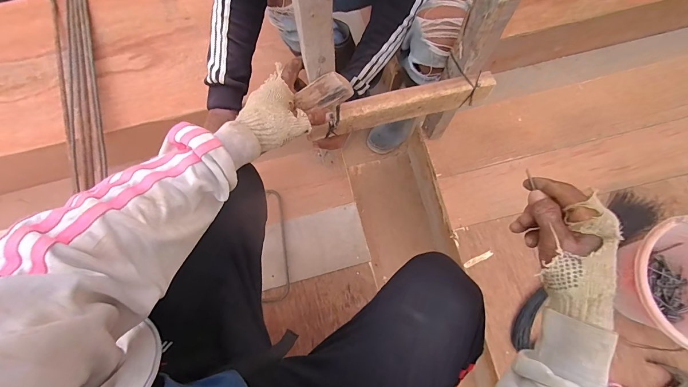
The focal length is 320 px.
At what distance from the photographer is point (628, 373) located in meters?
0.682

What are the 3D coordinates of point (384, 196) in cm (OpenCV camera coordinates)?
(12.5, 0.8, 99.3)

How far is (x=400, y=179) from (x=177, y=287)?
717 mm

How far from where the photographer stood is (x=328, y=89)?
439 mm

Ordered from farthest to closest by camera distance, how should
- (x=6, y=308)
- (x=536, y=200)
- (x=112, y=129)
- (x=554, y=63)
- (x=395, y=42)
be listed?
(x=554, y=63), (x=112, y=129), (x=395, y=42), (x=536, y=200), (x=6, y=308)

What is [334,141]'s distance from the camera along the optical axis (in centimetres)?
61.4

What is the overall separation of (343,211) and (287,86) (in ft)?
1.266

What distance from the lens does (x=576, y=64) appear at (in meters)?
1.039

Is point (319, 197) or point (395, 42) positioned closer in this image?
point (395, 42)

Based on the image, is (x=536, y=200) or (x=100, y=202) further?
(x=536, y=200)

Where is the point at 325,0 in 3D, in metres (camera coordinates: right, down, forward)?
(-0.018, -0.191, 0.316)

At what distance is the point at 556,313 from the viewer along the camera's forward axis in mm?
317

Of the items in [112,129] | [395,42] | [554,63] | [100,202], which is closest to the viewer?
[100,202]

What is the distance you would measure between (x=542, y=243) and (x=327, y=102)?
0.320 meters

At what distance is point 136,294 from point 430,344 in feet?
1.057

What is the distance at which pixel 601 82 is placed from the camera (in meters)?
0.812

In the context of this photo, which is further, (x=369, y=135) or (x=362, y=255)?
(x=369, y=135)

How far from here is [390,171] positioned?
3.281ft

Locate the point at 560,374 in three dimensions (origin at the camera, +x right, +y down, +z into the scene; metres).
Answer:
(0.205, 0.171, 0.303)

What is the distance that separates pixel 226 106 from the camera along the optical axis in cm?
58.9

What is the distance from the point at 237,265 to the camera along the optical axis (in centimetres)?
46.0

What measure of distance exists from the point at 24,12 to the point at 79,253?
111.6 cm

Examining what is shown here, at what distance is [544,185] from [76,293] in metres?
0.440
